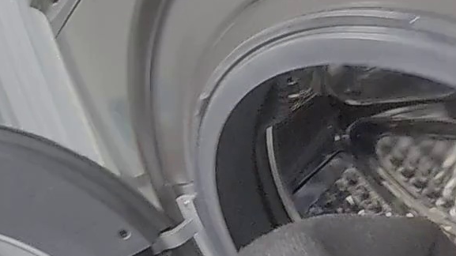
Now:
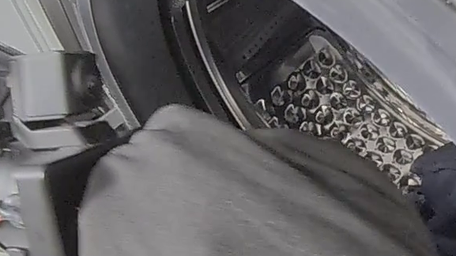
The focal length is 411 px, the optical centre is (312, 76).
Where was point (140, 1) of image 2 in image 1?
[250, 119]
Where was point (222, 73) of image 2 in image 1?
[286, 191]
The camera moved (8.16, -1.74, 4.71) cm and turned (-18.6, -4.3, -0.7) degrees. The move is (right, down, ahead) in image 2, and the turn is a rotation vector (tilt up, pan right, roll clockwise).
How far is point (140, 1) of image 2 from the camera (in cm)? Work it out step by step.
Same point in image 1: (250, 119)
Lens distortion: too large to triangulate
Estimated depth ≈ 23.5 cm
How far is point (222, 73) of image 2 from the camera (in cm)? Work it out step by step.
Same point in image 1: (286, 191)
Lens distortion: small
With the camera's turn undone = (286, 191) rotated by (18.6, 4.3, 0.7) degrees = (317, 54)
Shift in x = 317 − 222 = 95 px
Pixels from centre = 317 − 312 = 5 px
Depth = (focal length × move right − pixels from centre × move ahead) / shift = (411 × 8.16 − 5 × 4.71) / 95 = (3353.76 − 23.55) / 95 = 3330.21 / 95 = 35.1 cm
